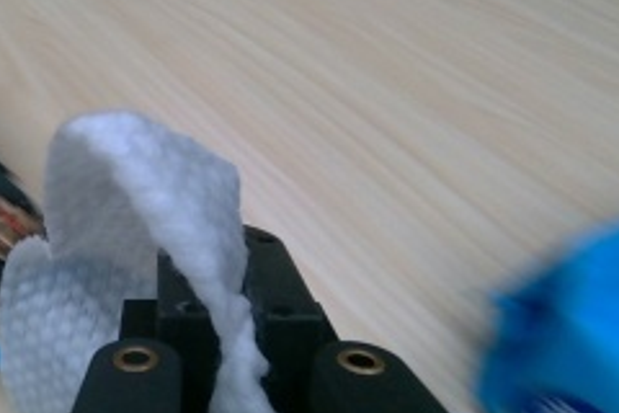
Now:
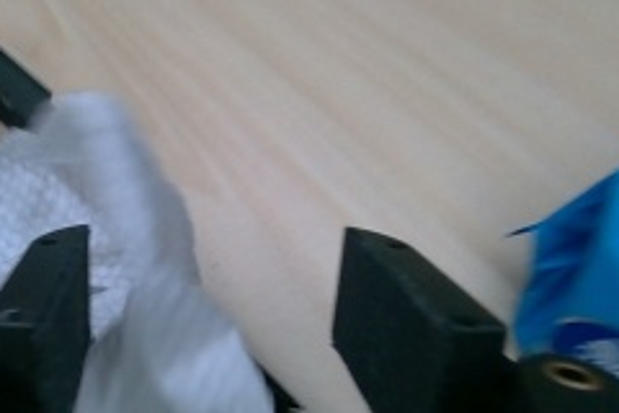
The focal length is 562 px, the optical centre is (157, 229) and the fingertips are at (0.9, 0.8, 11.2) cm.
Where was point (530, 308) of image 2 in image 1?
[495, 373]
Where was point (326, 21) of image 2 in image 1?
[285, 84]
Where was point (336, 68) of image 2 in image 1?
[295, 129]
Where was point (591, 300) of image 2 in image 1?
[555, 370]
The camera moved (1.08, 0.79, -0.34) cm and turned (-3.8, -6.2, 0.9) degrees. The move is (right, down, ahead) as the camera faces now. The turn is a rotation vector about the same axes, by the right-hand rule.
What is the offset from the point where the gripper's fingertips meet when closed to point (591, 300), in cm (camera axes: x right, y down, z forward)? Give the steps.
In image 1: (555, 370)
Lens distortion: small
With the camera's turn undone = (555, 370) rotated by (3.8, 6.2, -0.9) degrees = (649, 334)
Parallax in x = 649 - 591 = 58 px
Pixels from centre = 649 - 157 = 492 px
Depth = (focal length * move right - pixels from centre * move ahead) / parallax = (562 * 1.08 - 492 * (-0.34)) / 58 = (606.96 - (-167.28)) / 58 = 774.24 / 58 = 13.3 cm
Right of the camera = (x - centre x) * depth / focal length = (591 - 157) * 13.3 / 562 = 10.3 cm
Down from the camera = (y - centre y) * depth / focal length = (300 - 229) * 13.3 / 562 = 1.7 cm
From the fingertips = (right, down, depth) - fingertips = (10.3, 1.7, 13.3) - (0.9, 0.8, 11.2) = (9.4, 0.9, 2.1) cm
Between the fingers? no
